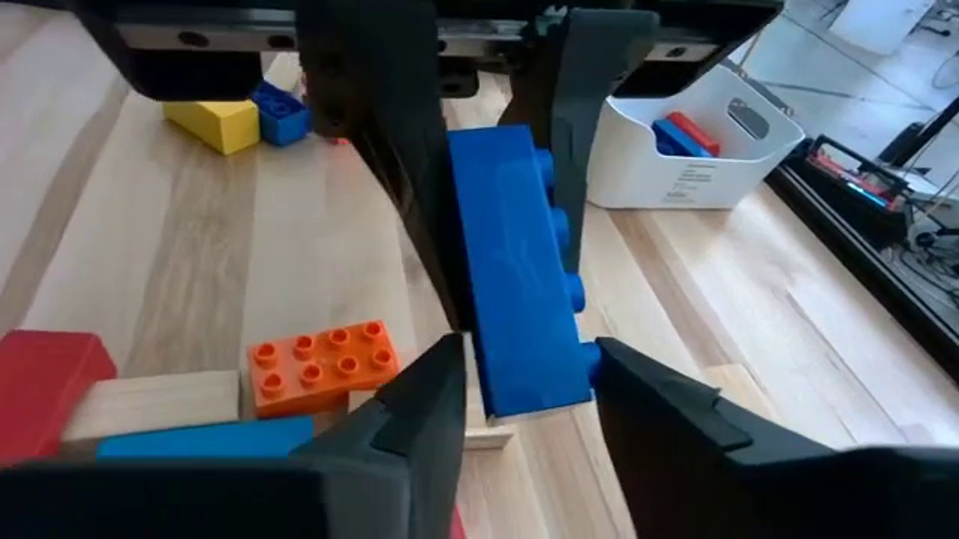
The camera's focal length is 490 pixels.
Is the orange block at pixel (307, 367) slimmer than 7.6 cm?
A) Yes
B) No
A
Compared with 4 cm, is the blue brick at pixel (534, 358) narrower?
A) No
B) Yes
B
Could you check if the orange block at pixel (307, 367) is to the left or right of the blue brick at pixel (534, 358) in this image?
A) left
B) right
A
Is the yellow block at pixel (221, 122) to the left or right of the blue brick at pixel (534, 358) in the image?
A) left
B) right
A
